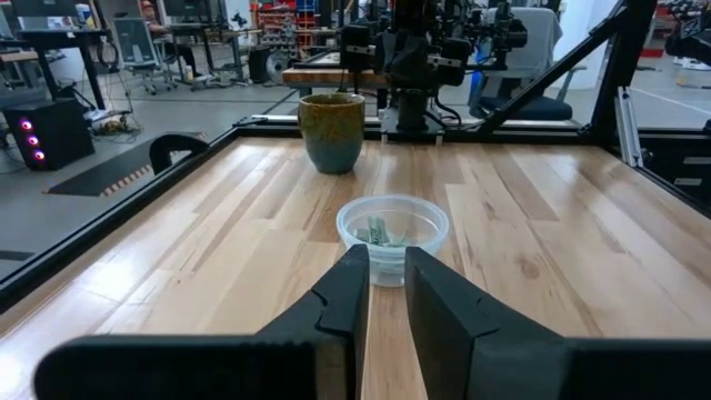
> Distance of the cup at (391, 236) from the lens? Use a full sentence.
The depth of the cup at (391, 236) is 0.40 m.
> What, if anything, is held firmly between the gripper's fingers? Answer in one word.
Nothing
> Estimate the distance between the camera and the point at (398, 280). Use a full sentence.
Along the camera's viewing axis, the point at (398, 280) is 0.36 m out.
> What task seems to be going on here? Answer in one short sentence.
A robot gripper seems to be reaching toward a clear tub on a table, perhaps to pick up the tub or what is in it.
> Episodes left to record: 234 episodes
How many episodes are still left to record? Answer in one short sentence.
There are 234 episodes left to record.
> Compare the depth of the point at (521, 57) and the point at (21, 19). Which is farther? Use a full sentence.
When the point at (521, 57) and the point at (21, 19) are compared by camera distance, the farther is the point at (21, 19).
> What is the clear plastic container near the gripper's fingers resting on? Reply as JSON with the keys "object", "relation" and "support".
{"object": "clear plastic container", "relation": "on", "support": "wooden tabletop"}
